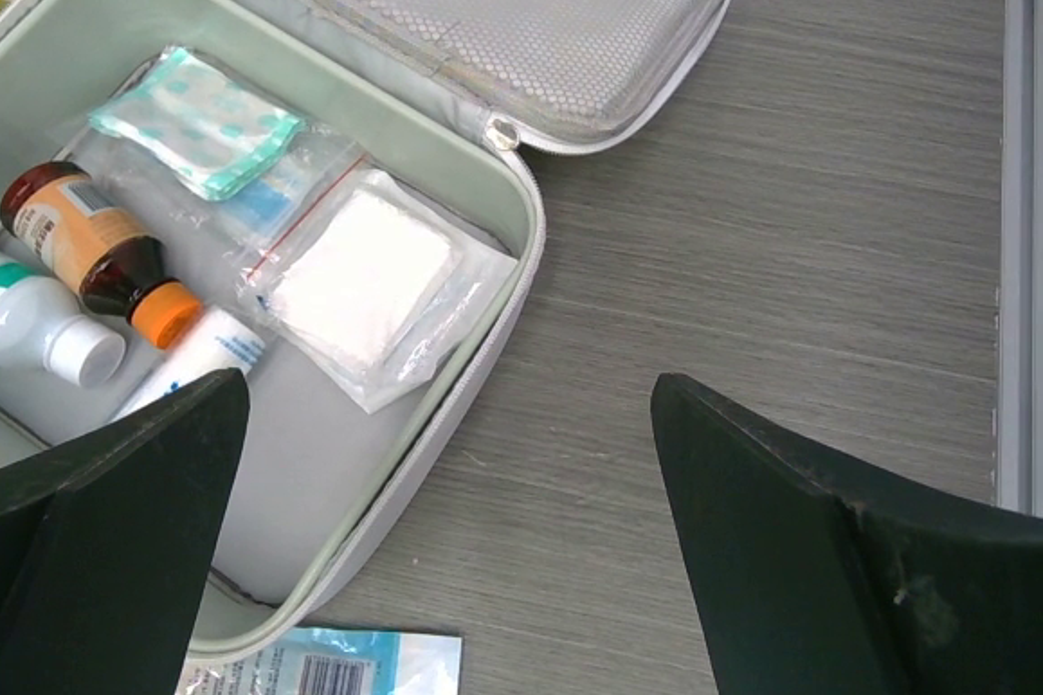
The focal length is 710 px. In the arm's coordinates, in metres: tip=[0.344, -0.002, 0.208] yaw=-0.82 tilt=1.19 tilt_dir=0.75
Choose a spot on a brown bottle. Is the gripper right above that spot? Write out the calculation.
Brown bottle: pixel (89, 242)
Where the gripper would land: (450, 471)
Gap right in the picture ≈ -0.161 m
Gap up in the picture ≈ 0.094 m
Picture right, in the arm's axes = (cos(yaw), sin(yaw)) = (cos(-0.82), sin(-0.82)) = (0.682, -0.731)
Picture up, in the arm's axes = (-sin(yaw), cos(yaw)) = (0.731, 0.682)
Move = gap right * picture right + gap up * picture up = -0.161 * (0.682, -0.731) + 0.094 * (0.731, 0.682) = (-0.041, 0.182) m
Target = tip + move = (0.344, -0.002) + (-0.041, 0.182) = (0.303, 0.180) m
Distance to move = sqrt((-0.041)^2 + 0.182^2) = 0.187 m
Lined up (within 0.02 m)? 0.187 >= 0.02, so no
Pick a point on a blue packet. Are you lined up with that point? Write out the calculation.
Blue packet: pixel (323, 683)
Where the gripper would land: (450, 471)
Gap right in the picture ≈ -0.054 m
Gap up in the picture ≈ -0.090 m
Picture right, in the arm's axes = (cos(yaw), sin(yaw)) = (cos(-0.82), sin(-0.82)) = (0.682, -0.731)
Picture up, in the arm's axes = (-sin(yaw), cos(yaw)) = (0.731, 0.682)
Move = gap right * picture right + gap up * picture up = -0.054 * (0.682, -0.731) + (-0.090) * (0.731, 0.682) = (-0.103, -0.022) m
Target = tip + move = (0.344, -0.002) + (-0.103, -0.022) = (0.241, -0.024) m
Distance to move = sqrt((-0.103)^2 + (-0.022)^2) = 0.105 m
Lined up (within 0.02 m)? 0.105 >= 0.02, so no
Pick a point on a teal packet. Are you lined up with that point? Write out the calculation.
Teal packet: pixel (197, 125)
Where the gripper would land: (450, 471)
Gap right in the picture ≈ -0.126 m
Gap up in the picture ≈ 0.163 m
Picture right, in the arm's axes = (cos(yaw), sin(yaw)) = (cos(-0.82), sin(-0.82)) = (0.682, -0.731)
Picture up, in the arm's axes = (-sin(yaw), cos(yaw)) = (0.731, 0.682)
Move = gap right * picture right + gap up * picture up = -0.126 * (0.682, -0.731) + 0.163 * (0.731, 0.682) = (0.033, 0.203) m
Target = tip + move = (0.344, -0.002) + (0.033, 0.203) = (0.377, 0.201) m
Distance to move = sqrt(0.033^2 + 0.203^2) = 0.206 m
Lined up (within 0.02 m)? 0.206 >= 0.02, so no
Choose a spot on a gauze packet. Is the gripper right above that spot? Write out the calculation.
Gauze packet: pixel (368, 278)
Where the gripper would land: (450, 471)
Gap right in the picture ≈ -0.038 m
Gap up in the picture ≈ 0.085 m
Picture right, in the arm's axes = (cos(yaw), sin(yaw)) = (cos(-0.82), sin(-0.82)) = (0.682, -0.731)
Picture up, in the arm's axes = (-sin(yaw), cos(yaw)) = (0.731, 0.682)
Move = gap right * picture right + gap up * picture up = -0.038 * (0.682, -0.731) + 0.085 * (0.731, 0.682) = (0.036, 0.086) m
Target = tip + move = (0.344, -0.002) + (0.036, 0.086) = (0.380, 0.084) m
Distance to move = sqrt(0.036^2 + 0.086^2) = 0.093 m
Lined up (within 0.02 m)? 0.093 >= 0.02, so no
